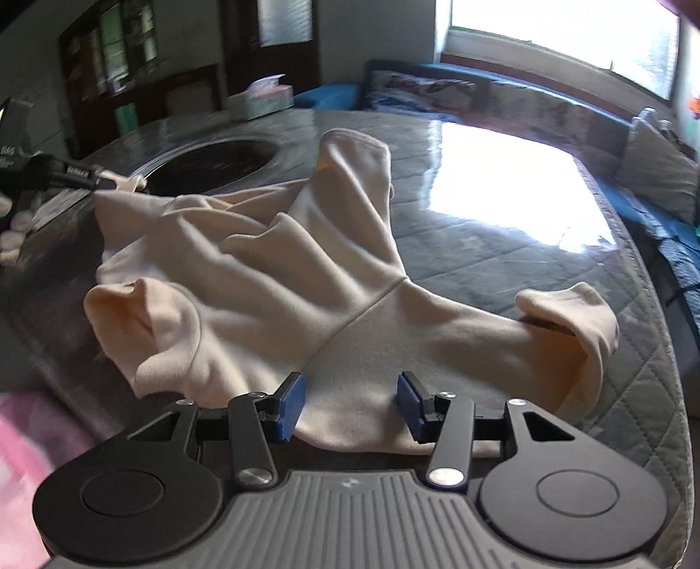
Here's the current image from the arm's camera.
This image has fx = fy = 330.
* **sensor-to-point at (344, 388) distance:** 154 millimetres
* **estimated depth of the point at (358, 218):** 200 millimetres
* **nearer of the point at (435, 229) and the point at (152, 344):** The point at (152, 344)
* **closest to lens, the point at (214, 97) or the point at (588, 169):** The point at (588, 169)
* **the point at (259, 43) distance from lens:** 1989 millimetres
